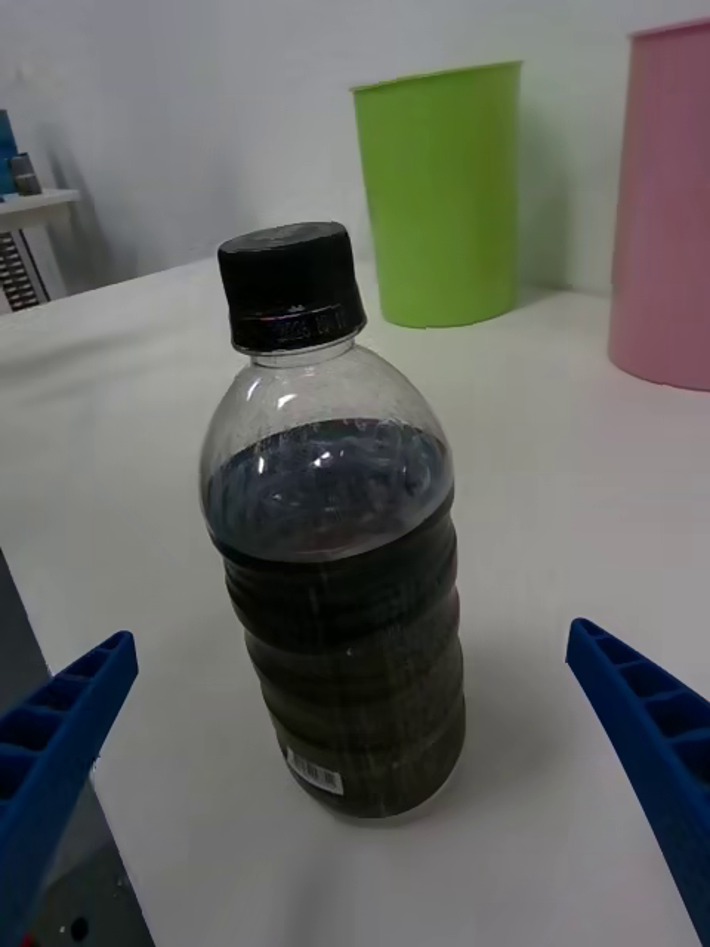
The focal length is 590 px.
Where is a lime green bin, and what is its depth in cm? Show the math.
Location: (440, 191)
Edge pixels: (435, 73), (468, 324)
Apparent size = √((468 − 435)² + (324 − 73)²) = 253 px
Real size ≈ 22.1 cm
Depth = focal length × real size / apparent size = 590 × 22.1 / 253 = 51.5 cm
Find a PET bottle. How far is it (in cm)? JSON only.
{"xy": [336, 563], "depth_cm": 13.2}
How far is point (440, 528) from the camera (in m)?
0.146
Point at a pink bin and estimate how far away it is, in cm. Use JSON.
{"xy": [667, 206], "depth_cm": 37.8}
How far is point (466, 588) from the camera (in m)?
0.286
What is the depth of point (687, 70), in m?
0.337
